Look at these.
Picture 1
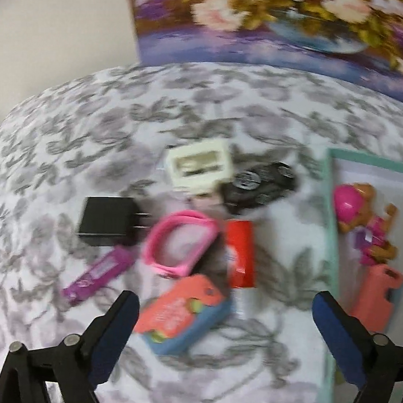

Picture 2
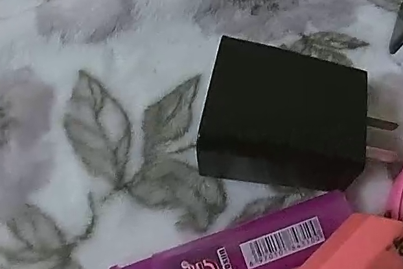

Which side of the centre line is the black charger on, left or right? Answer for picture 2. right
